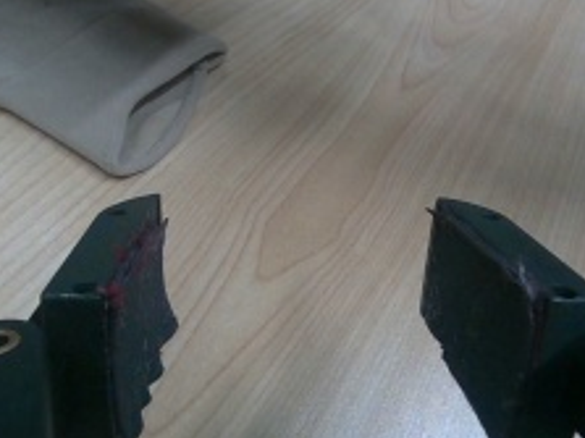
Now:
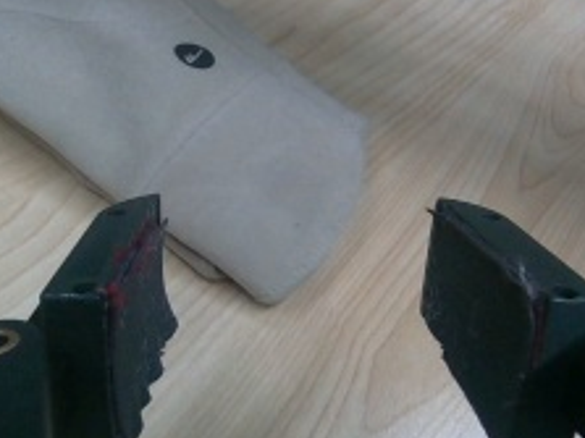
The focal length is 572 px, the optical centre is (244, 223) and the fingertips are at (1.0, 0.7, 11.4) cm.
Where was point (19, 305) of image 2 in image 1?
out of view
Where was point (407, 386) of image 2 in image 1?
[297, 243]
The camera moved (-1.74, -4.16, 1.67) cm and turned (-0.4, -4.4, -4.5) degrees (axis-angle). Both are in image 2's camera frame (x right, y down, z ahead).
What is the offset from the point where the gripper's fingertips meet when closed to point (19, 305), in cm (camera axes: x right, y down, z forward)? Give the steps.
Same point in image 1: out of view, so can't triangulate
Depth ≈ 16.8 cm
Right of the camera = (x − centre x) × depth ÷ focal length = (19 − 244) × 16.8 ÷ 572 = -6.6 cm
Down from the camera = (y − centre y) × depth ÷ focal length = (305 − 223) × 16.8 ÷ 572 = 2.4 cm
Offset = (right, down, depth) − fingertips = (-6.6, 2.4, 16.8) − (1.0, 0.7, 11.4) = (-7.6, 1.7, 5.4) cm
If I closed now, would that point be between the fingertips? no
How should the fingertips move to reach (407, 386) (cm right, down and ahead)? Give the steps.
Same point in image 1: (297, 243)
Lens distortion: small
Corrected for the turn = (297, 243) rotated by (0.4, 4.4, 4.5) degrees = (340, 245)
Shift in y = 245 − 386 = -141 px
Pixels from centre = 245 − 223 = 22 px
Depth = (focal length × move down − pixels from centre × move ahead) ÷ shift = (572 × (-4.16) − 22 × 1.67) ÷ (-141) = (-2379.52 − 36.74) ÷ (-141) = -2416.26 ÷ (-141) = 17.1 cm
Right of the camera = (x − centre x) × depth ÷ focal length = (407 − 244) × 17.1 ÷ 572 = 4.9 cm
Down from the camera = (y − centre y) × depth ÷ focal length = (386 − 223) × 17.1 ÷ 572 = 4.9 cm
Offset = (right, down, depth) − fingertips = (4.9, 4.9, 17.1) − (1.0, 0.7, 11.4) = (3.9, 4.2, 5.7) cm
If I closed now, would that point be between the fingertips? no
